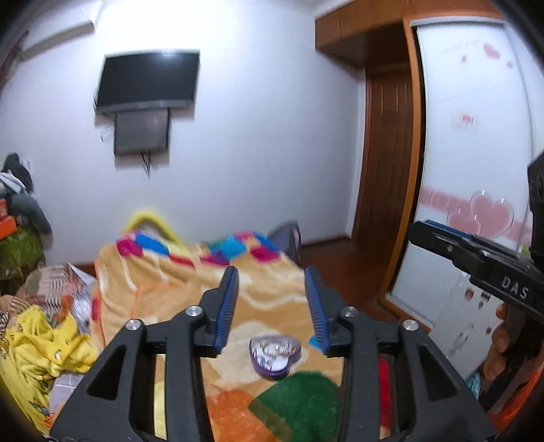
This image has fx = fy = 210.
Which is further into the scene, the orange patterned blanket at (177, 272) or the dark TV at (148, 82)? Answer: The dark TV is more distant.
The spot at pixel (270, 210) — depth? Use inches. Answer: Estimated at 71.2 inches.
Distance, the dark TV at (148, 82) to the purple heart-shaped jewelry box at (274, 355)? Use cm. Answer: Somewhere around 157.9 centimeters.
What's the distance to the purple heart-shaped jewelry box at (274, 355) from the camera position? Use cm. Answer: The purple heart-shaped jewelry box at (274, 355) sits about 33.2 centimeters away.
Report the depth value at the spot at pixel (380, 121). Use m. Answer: It's roughly 1.746 meters from the lens.
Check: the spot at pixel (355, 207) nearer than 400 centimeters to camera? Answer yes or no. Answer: yes
